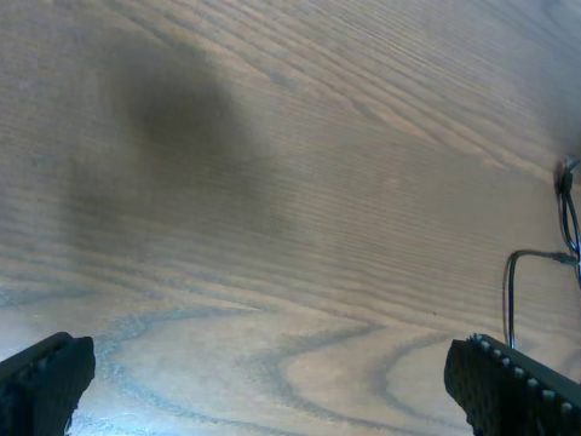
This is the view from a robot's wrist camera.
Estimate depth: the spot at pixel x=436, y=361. About 34.3 cm.
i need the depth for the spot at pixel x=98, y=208 About 24.4 cm.
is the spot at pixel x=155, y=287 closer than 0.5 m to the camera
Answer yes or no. Yes.
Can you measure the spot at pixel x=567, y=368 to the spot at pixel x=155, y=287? About 42.5 cm.
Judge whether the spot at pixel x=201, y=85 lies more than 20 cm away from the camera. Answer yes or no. Yes.
